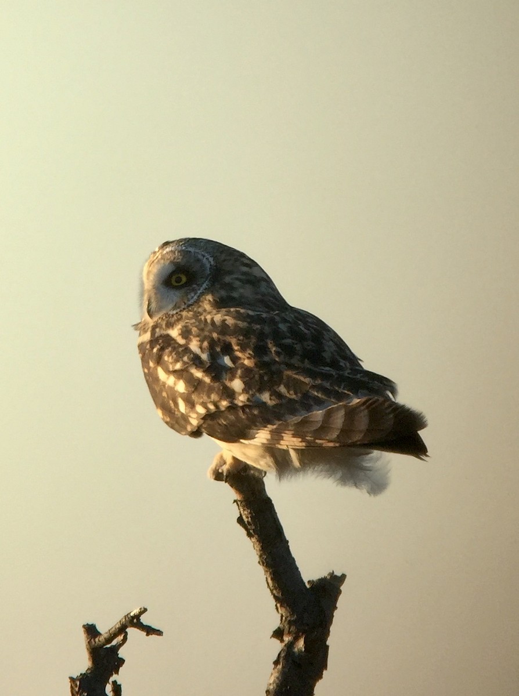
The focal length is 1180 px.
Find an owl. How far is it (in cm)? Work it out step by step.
Pixel: (262, 373)
Edge pixels: (143, 282), (386, 467)
Apparent size = sqrt((386 - 143)**2 + (467 - 282)**2) = 305 px
Physical size ~ 27.0 cm
Distance = focal length * physical size / apparent size = 1180 * 27.0 / 305 = 104.5 cm
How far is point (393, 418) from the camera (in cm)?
91.6
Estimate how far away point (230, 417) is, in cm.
101.5
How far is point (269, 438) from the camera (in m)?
0.990
